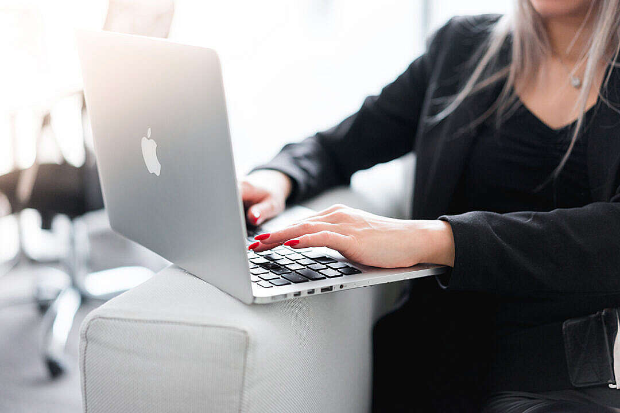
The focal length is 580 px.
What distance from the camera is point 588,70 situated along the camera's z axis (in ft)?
3.14

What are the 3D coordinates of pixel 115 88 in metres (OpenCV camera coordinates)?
(-0.24, -0.14, 0.71)

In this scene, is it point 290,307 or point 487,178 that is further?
point 487,178

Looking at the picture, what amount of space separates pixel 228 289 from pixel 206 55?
0.25 meters

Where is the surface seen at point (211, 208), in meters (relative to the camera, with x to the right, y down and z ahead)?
(-0.10, 0.00, 0.58)

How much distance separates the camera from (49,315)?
1721 mm

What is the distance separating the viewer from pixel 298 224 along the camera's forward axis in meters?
0.71

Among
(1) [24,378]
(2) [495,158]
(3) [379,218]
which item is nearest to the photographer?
(3) [379,218]

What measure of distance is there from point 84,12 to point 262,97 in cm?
64

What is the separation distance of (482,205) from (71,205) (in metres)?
1.06

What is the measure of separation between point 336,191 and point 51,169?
841 mm

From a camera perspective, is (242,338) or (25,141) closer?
(242,338)

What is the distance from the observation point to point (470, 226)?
0.74m

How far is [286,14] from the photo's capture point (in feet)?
6.72

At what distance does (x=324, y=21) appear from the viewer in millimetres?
2094

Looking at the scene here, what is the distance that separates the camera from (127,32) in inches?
50.2

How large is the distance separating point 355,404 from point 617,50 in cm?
69

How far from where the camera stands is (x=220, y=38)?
195cm

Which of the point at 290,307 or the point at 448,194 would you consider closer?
the point at 290,307

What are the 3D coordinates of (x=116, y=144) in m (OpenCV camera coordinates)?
(-0.26, -0.08, 0.77)

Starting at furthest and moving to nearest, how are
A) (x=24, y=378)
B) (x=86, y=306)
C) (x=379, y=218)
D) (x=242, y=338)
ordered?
1. (x=86, y=306)
2. (x=24, y=378)
3. (x=379, y=218)
4. (x=242, y=338)

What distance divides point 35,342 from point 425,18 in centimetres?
168

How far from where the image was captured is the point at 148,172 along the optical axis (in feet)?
2.31
